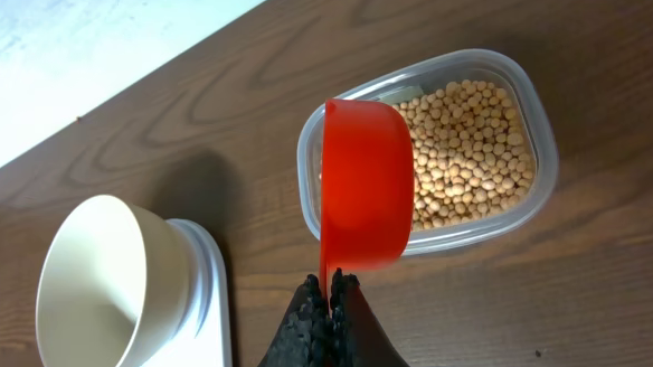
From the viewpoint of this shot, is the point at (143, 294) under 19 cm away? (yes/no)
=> No
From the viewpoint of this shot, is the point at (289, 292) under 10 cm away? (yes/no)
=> No
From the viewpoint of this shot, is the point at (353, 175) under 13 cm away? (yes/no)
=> Yes
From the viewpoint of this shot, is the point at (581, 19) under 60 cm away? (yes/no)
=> Yes
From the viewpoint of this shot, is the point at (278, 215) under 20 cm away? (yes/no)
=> No
